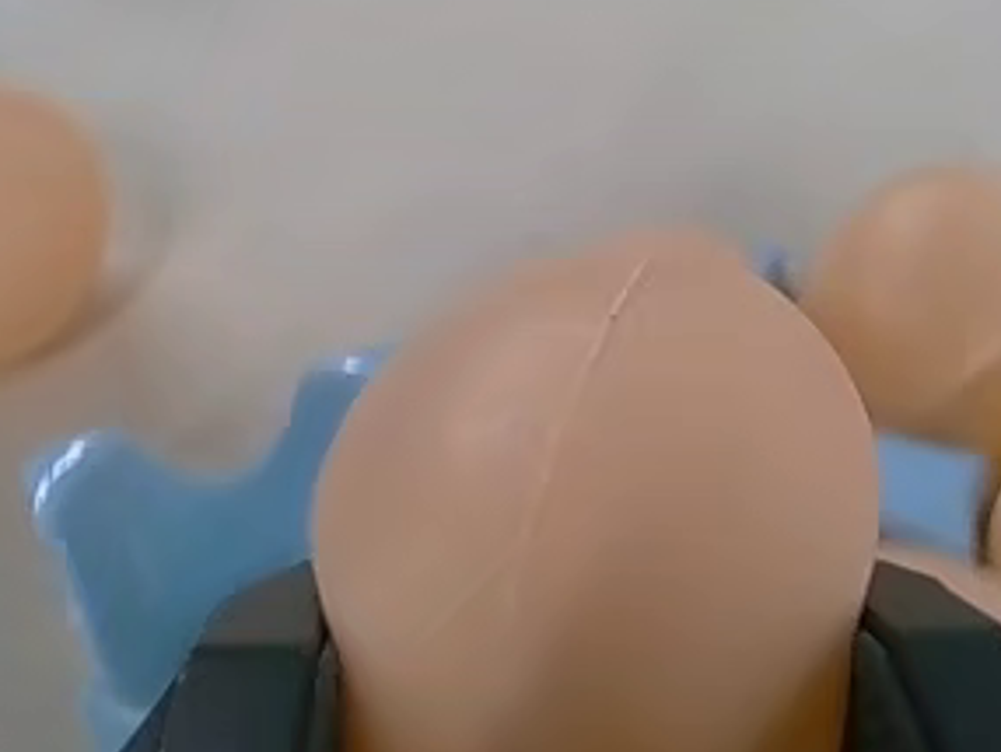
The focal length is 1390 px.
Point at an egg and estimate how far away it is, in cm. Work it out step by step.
Position in the image: (596, 508)
Endpoints: (338, 643), (866, 580)
Size in the image = √((866 - 338)² + (643 - 580)²) = 532 px
Physical size ≈ 3.1 cm
Distance = focal length × physical size / size in the image = 1390 × 3.1 / 532 = 8.1 cm
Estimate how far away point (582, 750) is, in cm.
7.6
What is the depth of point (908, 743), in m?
0.071
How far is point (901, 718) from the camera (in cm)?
7.2
